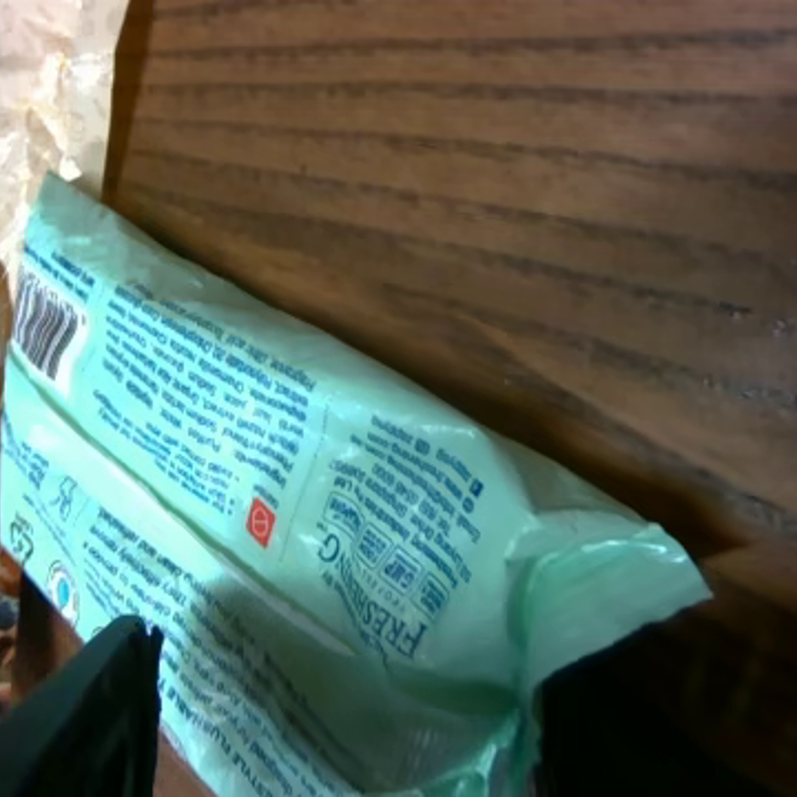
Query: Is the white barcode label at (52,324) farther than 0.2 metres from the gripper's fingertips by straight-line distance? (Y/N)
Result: N
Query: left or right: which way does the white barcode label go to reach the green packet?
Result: right
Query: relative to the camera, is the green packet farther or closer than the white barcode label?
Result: closer
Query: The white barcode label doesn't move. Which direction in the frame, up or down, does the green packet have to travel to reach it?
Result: up
